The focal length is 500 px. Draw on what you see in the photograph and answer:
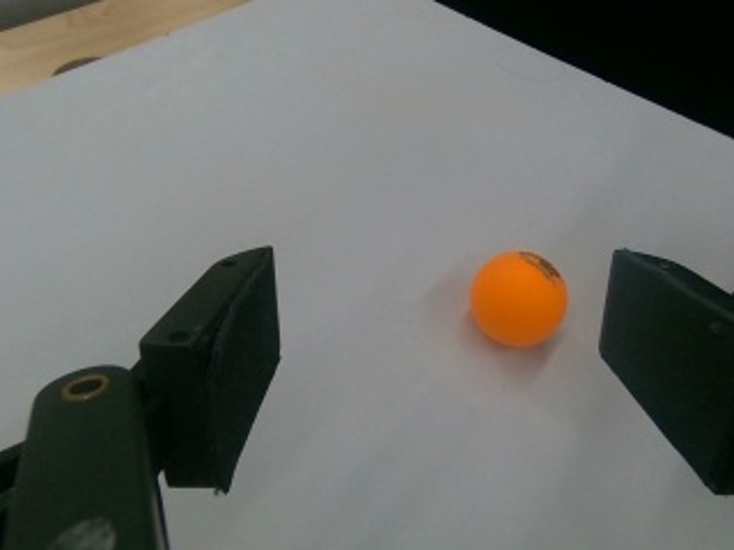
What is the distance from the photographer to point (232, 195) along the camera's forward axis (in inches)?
10.14

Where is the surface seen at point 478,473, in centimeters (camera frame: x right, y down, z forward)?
(4.2, 7.4, 18.4)

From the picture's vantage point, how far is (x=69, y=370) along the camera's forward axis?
19.4 centimetres

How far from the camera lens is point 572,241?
10.29 inches

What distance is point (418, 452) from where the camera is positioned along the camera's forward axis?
7.35 inches

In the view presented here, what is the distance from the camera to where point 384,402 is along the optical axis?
0.197 m

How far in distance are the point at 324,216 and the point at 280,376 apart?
0.296ft

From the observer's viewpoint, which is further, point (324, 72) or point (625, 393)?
point (324, 72)

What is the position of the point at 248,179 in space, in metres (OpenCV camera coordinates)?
(-0.062, -0.050, 0.266)

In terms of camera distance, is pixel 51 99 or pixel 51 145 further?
pixel 51 99

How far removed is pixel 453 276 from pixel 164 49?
247mm

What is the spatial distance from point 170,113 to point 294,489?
22.3 cm

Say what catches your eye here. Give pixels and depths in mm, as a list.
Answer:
- ball (519, 301): 192 mm

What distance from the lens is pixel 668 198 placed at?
0.290m

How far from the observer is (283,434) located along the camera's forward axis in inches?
7.33

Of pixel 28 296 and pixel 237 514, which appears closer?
pixel 237 514

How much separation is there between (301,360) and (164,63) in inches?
9.07

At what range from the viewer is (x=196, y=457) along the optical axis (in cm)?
7.2
